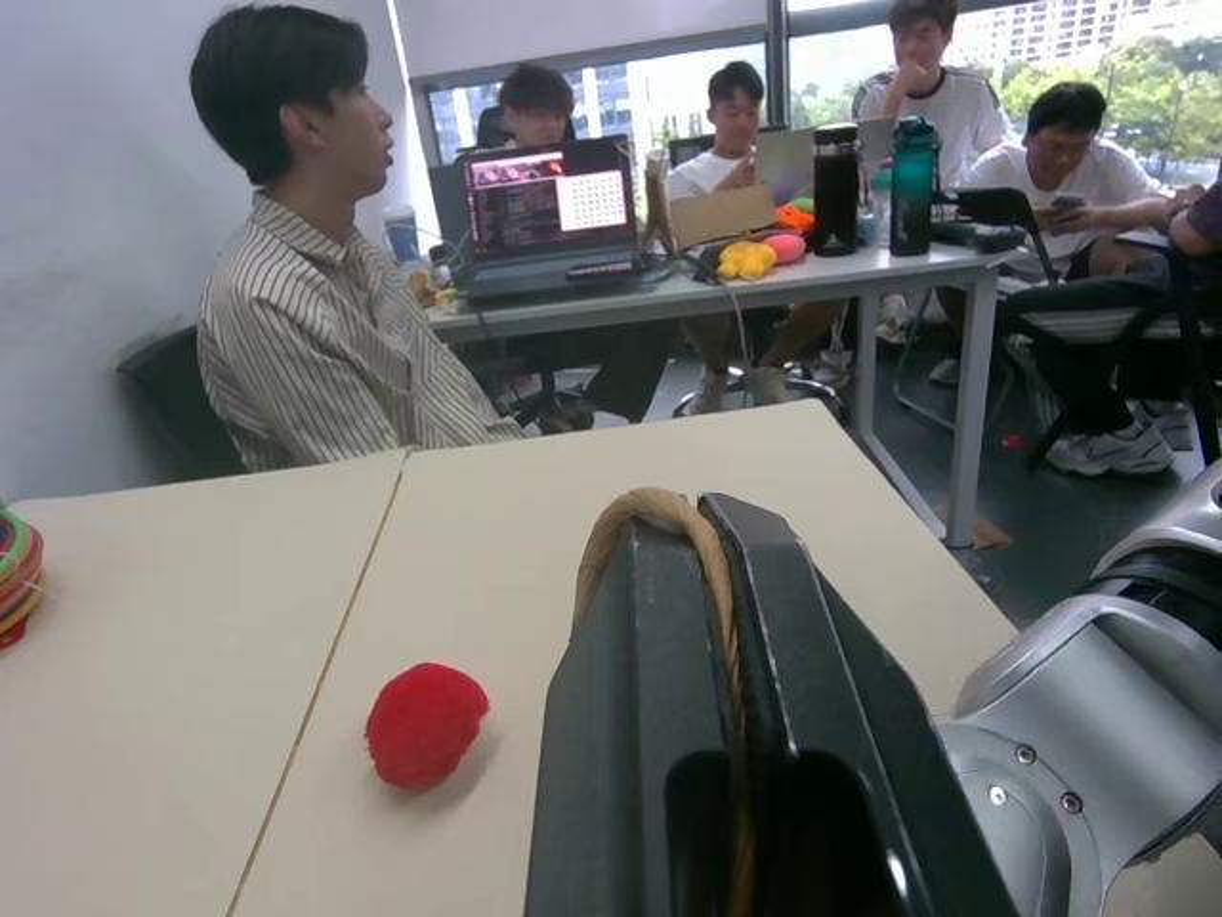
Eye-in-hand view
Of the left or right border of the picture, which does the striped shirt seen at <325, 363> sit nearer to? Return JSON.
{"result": "left"}
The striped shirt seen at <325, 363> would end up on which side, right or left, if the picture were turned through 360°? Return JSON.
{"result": "left"}
